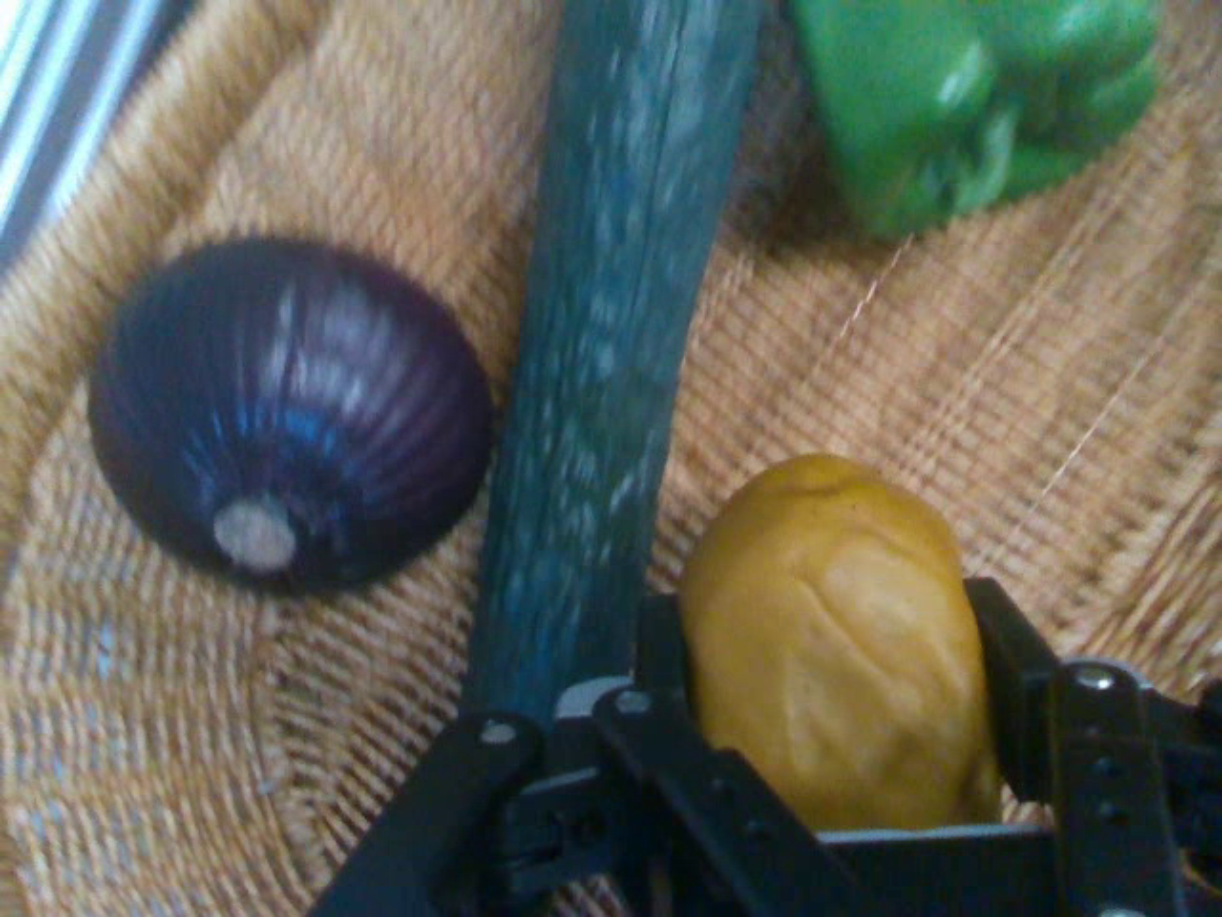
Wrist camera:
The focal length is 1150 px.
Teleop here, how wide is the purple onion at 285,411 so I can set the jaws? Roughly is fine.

8 cm.

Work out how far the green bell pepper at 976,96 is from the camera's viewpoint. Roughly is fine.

22 cm.

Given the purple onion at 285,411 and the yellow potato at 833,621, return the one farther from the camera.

The purple onion.

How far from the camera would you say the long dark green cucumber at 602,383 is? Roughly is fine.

22 cm.

